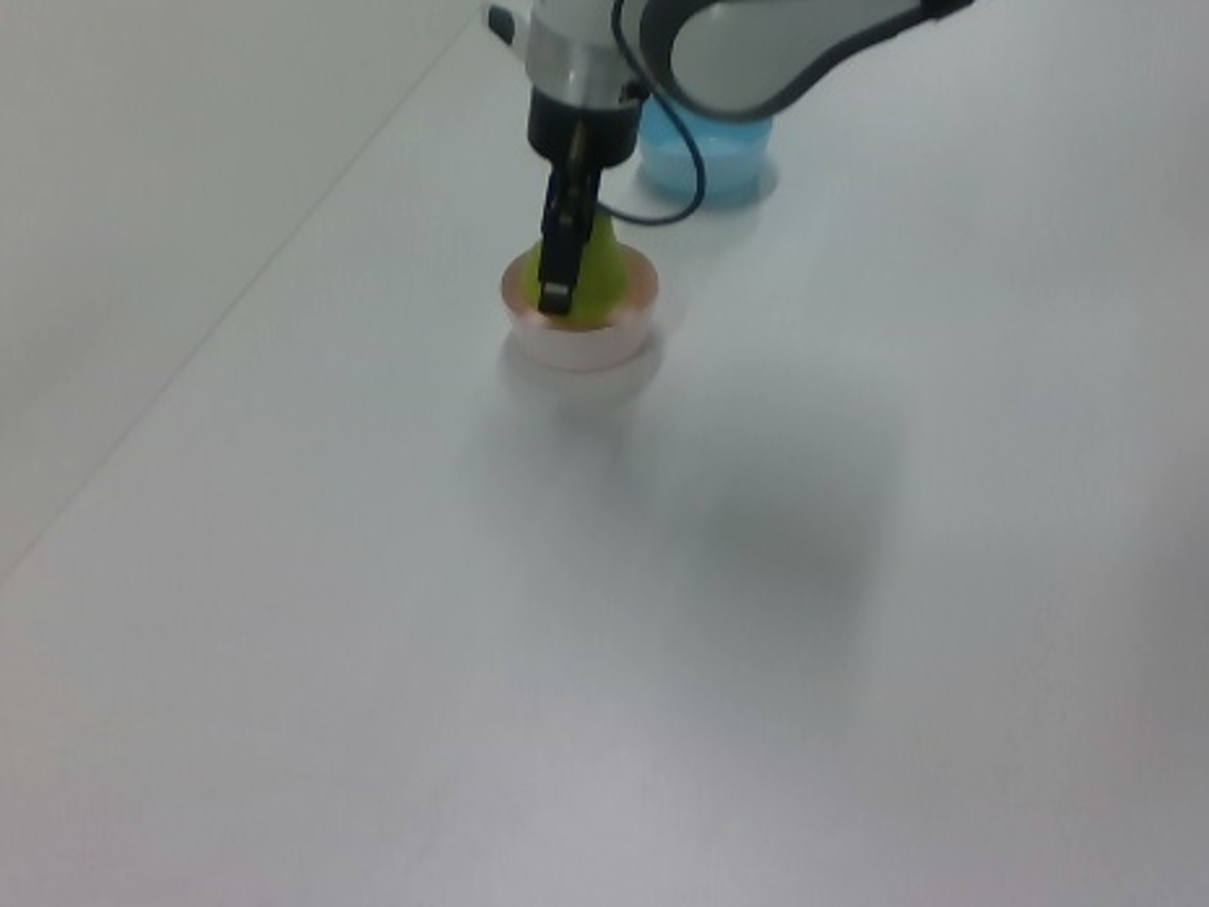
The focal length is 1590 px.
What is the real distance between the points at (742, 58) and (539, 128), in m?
0.209
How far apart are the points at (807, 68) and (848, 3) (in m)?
0.043
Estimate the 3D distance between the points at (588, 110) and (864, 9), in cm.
24.3
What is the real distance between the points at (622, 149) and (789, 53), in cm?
20.3
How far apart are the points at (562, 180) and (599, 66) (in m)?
0.095
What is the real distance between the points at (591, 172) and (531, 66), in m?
0.082
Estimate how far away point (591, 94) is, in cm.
98.9
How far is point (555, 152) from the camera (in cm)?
103.0
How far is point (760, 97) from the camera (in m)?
0.867
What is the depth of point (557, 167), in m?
1.036
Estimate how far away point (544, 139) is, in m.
1.030
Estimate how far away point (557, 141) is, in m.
1.025
